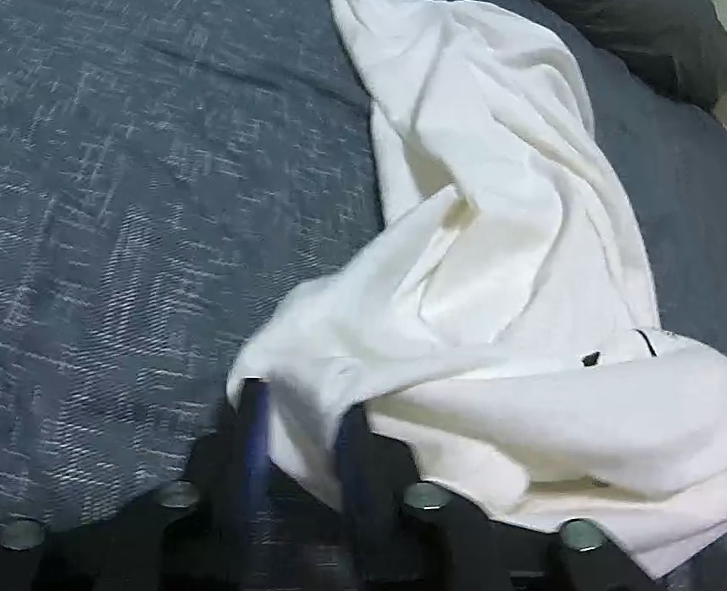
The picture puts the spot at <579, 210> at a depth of 23.6 centimetres.
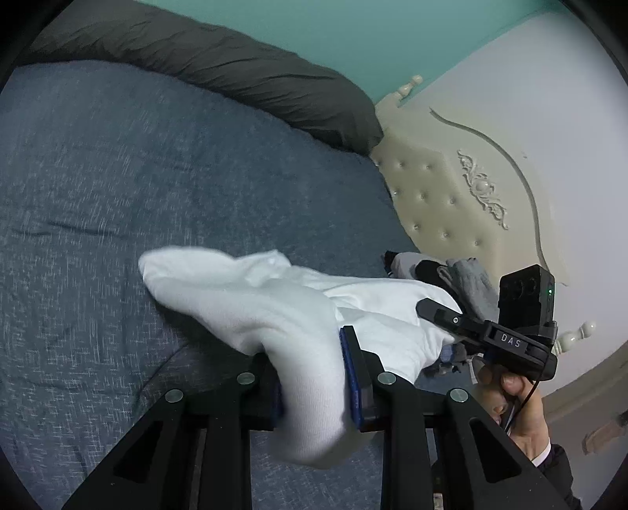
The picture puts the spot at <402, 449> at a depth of 4.2 centimetres.
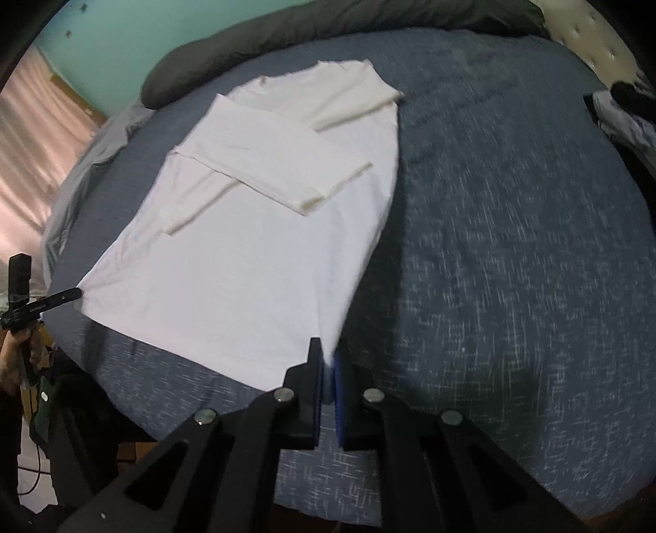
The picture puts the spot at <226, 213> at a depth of 30.0 centimetres.
